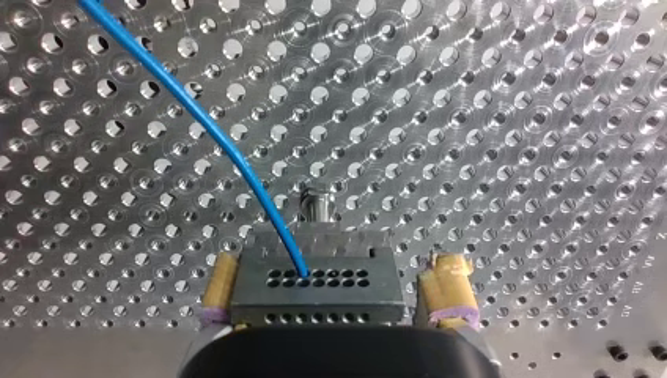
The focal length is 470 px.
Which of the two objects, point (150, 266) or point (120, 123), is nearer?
point (120, 123)

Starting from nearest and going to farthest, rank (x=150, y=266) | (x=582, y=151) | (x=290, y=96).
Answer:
(x=290, y=96), (x=582, y=151), (x=150, y=266)

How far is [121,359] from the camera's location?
1.032 ft

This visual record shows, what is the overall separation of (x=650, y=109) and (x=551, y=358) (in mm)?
179

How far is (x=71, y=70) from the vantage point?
0.717ft

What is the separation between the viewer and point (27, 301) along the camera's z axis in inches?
11.28

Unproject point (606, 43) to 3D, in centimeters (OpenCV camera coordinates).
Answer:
(12.6, -7.4, 22.1)

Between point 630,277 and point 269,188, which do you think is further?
point 630,277

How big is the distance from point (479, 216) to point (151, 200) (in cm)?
18.1

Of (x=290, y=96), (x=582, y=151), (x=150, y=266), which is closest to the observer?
(x=290, y=96)

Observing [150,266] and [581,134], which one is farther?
[150,266]

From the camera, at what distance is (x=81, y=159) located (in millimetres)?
241

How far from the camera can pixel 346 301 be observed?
0.119 metres

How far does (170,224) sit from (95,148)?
5.4cm

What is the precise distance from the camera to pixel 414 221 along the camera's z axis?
0.877ft

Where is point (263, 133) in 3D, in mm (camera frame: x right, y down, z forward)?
(-36, -35, 238)

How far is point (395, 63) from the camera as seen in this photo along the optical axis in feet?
0.730

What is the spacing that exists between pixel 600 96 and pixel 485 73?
2.37 inches

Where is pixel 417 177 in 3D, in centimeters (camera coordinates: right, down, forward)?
(4.4, -1.3, 25.3)

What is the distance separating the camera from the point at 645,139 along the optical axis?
0.811ft

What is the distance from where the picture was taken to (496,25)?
216mm

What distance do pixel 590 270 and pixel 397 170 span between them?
142mm

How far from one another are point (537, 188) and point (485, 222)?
33 mm
